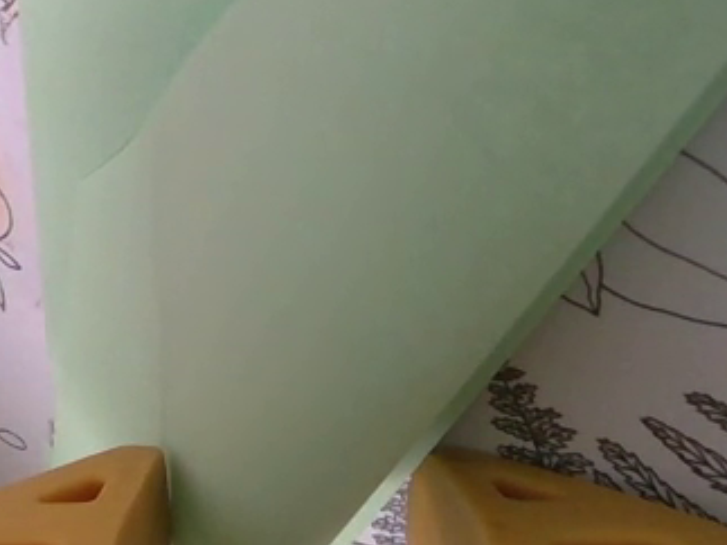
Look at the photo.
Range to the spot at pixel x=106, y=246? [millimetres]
100 millimetres.
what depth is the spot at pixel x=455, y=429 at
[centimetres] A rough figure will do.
9 centimetres.
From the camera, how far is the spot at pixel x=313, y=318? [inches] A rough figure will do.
3 inches.
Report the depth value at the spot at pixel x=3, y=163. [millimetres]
103 millimetres.
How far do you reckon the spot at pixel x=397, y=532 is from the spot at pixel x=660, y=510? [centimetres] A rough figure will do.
3 centimetres.
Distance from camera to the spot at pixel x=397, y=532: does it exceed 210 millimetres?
No.
